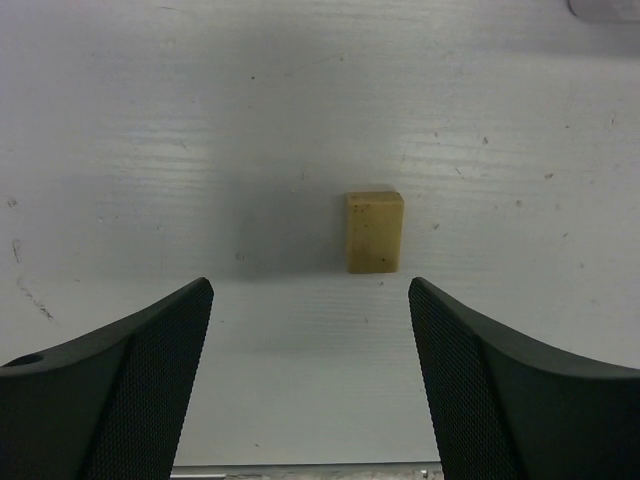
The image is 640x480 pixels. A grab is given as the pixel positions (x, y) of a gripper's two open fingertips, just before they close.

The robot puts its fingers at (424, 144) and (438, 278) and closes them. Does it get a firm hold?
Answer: No

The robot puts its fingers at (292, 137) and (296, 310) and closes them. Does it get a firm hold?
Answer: No

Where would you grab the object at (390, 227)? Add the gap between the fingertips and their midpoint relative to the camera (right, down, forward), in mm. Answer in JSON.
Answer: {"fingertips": [[320, 231], [423, 229]], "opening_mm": 44, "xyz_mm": [20, -5, 164]}

